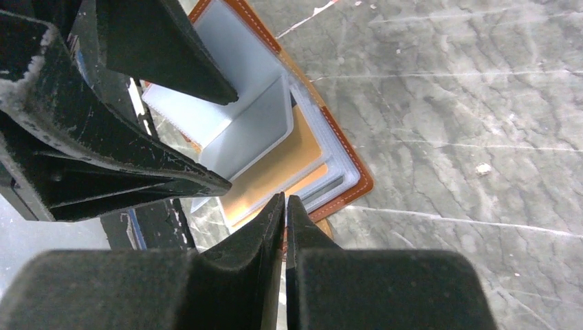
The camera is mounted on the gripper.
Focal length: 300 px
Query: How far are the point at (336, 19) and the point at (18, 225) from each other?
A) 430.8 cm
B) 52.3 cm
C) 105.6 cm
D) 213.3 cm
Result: B) 52.3 cm
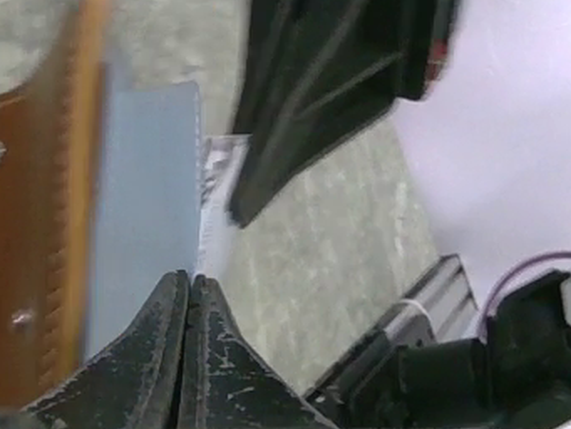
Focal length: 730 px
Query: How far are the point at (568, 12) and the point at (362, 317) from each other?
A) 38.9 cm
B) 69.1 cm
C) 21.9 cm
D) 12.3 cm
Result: A) 38.9 cm
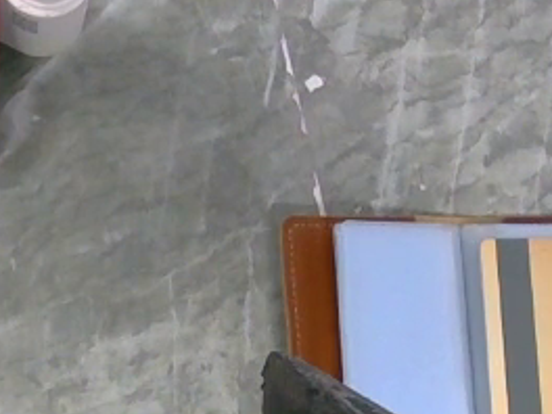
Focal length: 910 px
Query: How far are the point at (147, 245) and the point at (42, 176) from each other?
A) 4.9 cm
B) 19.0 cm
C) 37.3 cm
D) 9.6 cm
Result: A) 4.9 cm
